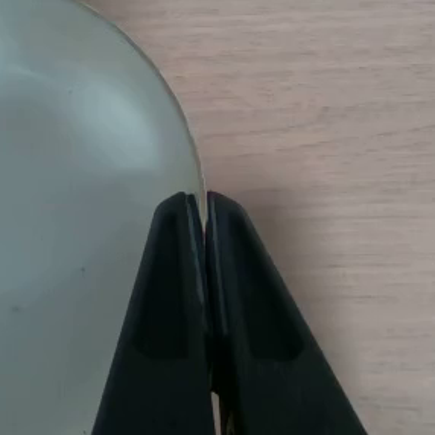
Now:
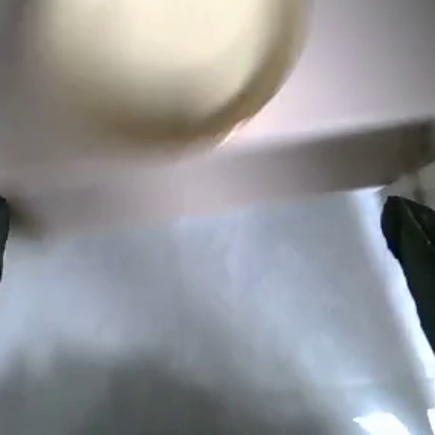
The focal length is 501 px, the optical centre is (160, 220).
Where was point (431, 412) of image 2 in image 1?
out of view
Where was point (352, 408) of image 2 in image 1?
out of view
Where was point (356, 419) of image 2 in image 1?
out of view
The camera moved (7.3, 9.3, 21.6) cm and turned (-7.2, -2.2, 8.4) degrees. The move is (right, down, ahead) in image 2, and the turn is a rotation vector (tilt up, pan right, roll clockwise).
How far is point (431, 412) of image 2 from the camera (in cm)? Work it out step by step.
In image 1: out of view, so can't triangulate
Depth by eye ≈ 63.5 cm
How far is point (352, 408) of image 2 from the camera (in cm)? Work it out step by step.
In image 1: out of view, so can't triangulate
Depth by eye ≈ 65.2 cm
